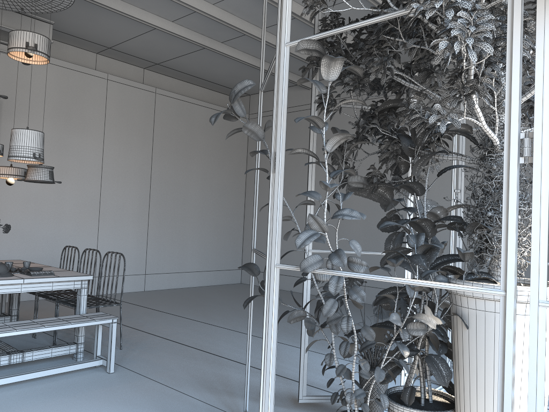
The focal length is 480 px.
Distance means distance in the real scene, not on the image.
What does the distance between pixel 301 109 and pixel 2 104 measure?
544cm

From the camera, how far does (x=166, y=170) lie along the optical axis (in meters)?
9.28

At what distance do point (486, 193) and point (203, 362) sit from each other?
3060 mm

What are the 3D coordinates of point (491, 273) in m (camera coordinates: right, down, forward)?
(1.16, 0.36, 2.55)

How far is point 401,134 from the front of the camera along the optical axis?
3.13 m

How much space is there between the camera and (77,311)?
14.5ft

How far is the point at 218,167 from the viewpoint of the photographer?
1028 centimetres

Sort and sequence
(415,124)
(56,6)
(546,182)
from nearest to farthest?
(546,182) < (415,124) < (56,6)

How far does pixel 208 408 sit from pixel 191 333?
7.61 feet

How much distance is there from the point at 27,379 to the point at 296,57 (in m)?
6.21

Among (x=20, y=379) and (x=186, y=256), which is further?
(x=186, y=256)

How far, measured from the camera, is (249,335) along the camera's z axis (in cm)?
318

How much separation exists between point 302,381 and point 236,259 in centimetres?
733

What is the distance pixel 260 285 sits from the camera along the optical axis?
2.83m

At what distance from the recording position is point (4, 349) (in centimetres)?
410

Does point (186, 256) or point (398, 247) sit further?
point (186, 256)

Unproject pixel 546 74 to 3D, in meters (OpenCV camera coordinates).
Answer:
(0.92, -0.45, 1.62)

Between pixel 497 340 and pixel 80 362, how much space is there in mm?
3308

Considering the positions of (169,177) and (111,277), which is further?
(169,177)

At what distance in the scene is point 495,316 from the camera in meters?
2.34

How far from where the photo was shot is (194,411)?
335 centimetres

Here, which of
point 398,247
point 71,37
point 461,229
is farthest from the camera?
point 71,37

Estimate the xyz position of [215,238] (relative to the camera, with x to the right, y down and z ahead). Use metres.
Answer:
(-1.26, 0.71, 10.23)
